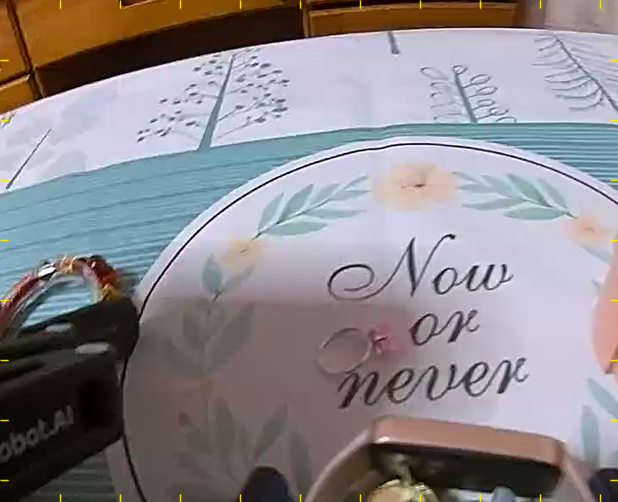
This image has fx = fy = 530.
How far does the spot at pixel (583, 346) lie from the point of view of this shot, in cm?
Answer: approx. 14 cm
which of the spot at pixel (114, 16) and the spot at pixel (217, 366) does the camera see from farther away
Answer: the spot at pixel (114, 16)
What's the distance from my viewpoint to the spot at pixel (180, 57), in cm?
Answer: approx. 83 cm
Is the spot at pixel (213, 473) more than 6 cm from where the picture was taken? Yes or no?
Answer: yes
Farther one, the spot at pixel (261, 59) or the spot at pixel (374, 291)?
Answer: the spot at pixel (261, 59)
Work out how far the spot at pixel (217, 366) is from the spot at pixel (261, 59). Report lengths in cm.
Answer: approx. 23 cm
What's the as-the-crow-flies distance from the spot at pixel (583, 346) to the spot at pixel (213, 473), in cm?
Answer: approx. 11 cm
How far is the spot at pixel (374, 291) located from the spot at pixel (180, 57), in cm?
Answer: approx. 79 cm
